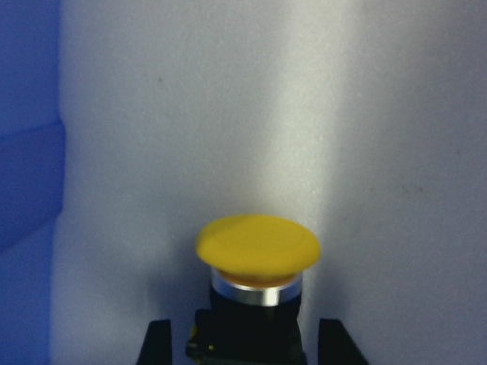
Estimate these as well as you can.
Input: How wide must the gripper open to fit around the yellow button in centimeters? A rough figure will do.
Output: 4 cm
